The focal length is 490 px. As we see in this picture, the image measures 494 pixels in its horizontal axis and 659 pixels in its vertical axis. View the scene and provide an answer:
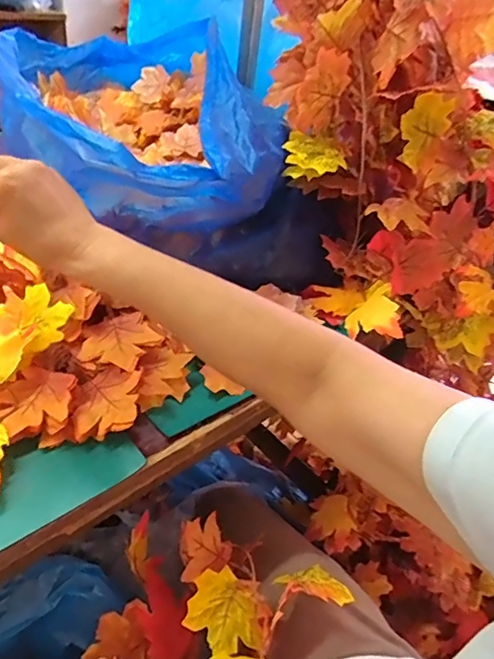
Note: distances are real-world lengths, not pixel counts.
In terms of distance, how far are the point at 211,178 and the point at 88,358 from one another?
0.748 ft

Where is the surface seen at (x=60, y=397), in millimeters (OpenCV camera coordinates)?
(-182, 66, 470)

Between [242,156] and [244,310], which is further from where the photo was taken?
[242,156]

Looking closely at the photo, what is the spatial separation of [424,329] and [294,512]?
53.1cm

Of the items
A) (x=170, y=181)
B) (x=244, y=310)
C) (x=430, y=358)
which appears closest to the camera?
(x=244, y=310)

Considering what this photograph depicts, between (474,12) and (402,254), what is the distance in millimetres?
293

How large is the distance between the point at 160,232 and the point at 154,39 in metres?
0.65

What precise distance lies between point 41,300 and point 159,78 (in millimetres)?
535

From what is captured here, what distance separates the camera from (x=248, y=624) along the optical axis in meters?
0.52

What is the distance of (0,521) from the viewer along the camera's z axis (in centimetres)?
41.3

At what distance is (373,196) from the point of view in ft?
2.06

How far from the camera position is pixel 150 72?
0.89 metres

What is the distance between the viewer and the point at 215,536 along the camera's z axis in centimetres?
57.2

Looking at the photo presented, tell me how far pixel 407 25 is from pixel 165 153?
32.9cm

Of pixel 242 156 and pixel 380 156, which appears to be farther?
pixel 380 156

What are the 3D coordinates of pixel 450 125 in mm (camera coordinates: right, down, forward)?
(252, -254, 626)

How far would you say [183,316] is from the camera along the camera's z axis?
38.7 cm

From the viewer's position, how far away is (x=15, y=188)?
1.217ft

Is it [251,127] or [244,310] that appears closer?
[244,310]

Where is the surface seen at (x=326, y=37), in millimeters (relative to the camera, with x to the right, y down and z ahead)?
(97, -358, 609)

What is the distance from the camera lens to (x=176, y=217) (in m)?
0.58

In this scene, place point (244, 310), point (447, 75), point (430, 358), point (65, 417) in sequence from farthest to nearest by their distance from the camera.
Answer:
point (430, 358), point (447, 75), point (65, 417), point (244, 310)

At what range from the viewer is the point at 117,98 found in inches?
35.63
